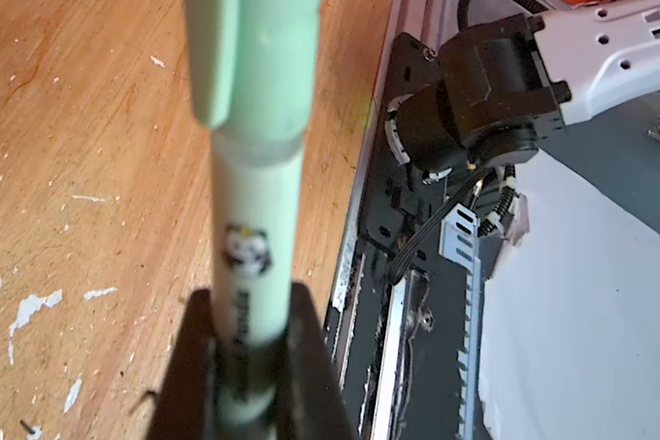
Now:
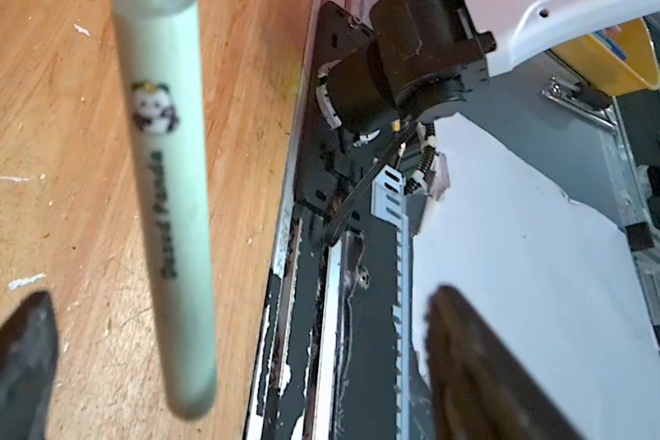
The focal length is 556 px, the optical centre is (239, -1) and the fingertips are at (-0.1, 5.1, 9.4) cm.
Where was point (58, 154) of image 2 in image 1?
[132, 177]
